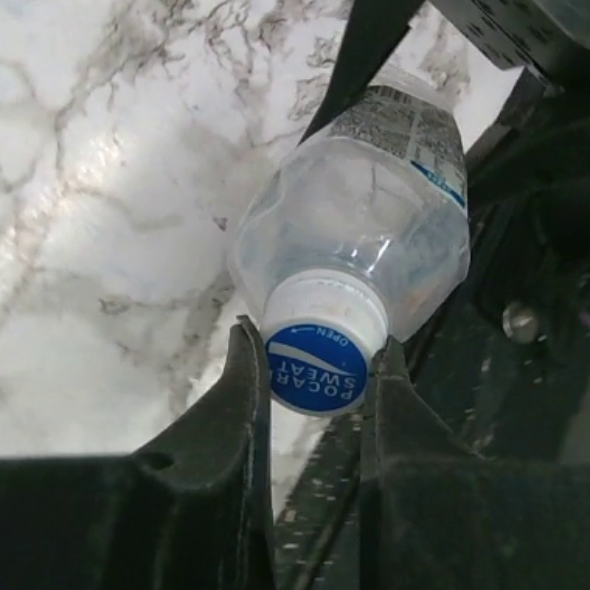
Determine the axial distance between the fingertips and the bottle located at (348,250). 2.4 centimetres from the fingertips.
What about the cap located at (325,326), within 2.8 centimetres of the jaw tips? Yes.
